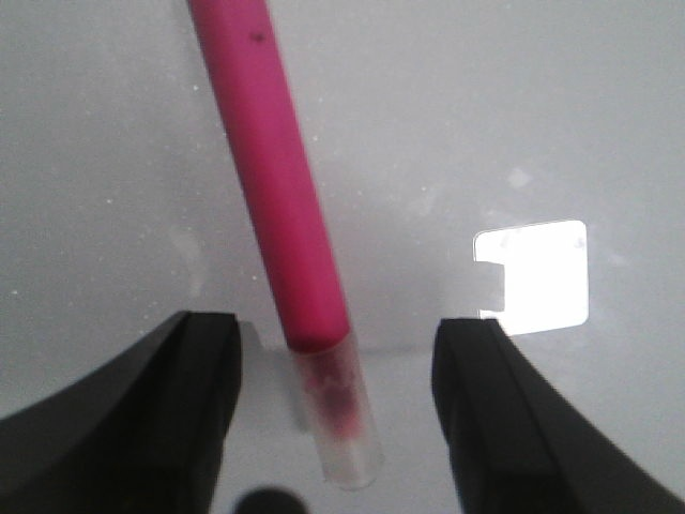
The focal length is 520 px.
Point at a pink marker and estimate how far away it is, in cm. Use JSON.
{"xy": [237, 36], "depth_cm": 9.8}
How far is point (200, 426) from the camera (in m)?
0.079
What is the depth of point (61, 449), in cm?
6.5
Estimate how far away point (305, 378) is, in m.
0.121
